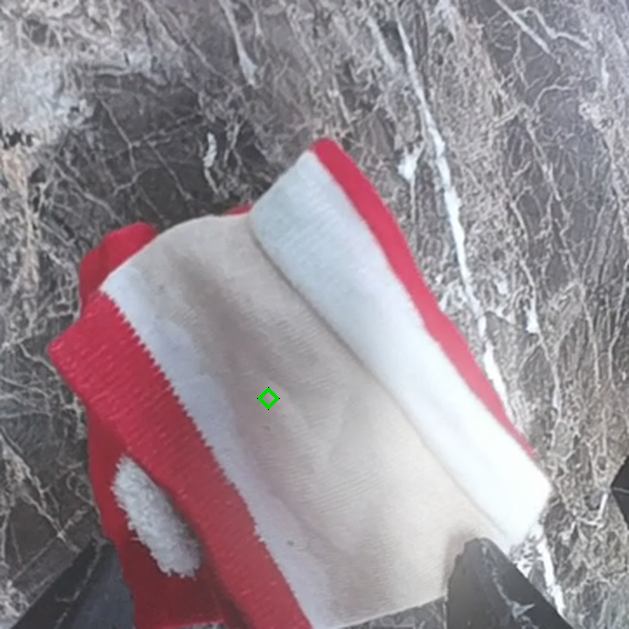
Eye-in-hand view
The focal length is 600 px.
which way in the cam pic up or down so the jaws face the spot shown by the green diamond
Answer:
up
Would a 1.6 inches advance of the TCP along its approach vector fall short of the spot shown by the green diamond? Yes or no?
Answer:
no
